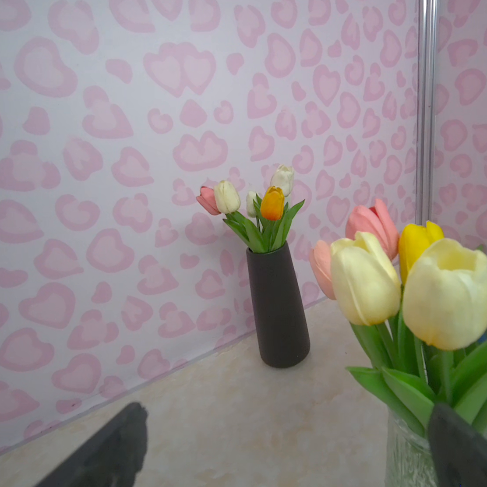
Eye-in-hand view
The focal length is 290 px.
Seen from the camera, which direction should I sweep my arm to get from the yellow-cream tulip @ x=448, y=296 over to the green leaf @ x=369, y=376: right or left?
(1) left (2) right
1
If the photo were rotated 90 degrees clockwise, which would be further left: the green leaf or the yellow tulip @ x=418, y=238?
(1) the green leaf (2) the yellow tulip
1
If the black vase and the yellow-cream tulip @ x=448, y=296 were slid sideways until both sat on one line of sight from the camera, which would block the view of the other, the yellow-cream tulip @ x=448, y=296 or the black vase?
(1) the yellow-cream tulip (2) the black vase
1
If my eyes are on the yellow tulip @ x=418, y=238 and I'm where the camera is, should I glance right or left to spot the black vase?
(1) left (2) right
1
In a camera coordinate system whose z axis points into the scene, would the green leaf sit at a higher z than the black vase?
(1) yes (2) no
2
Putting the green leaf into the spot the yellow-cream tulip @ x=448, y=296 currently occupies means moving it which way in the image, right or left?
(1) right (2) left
1
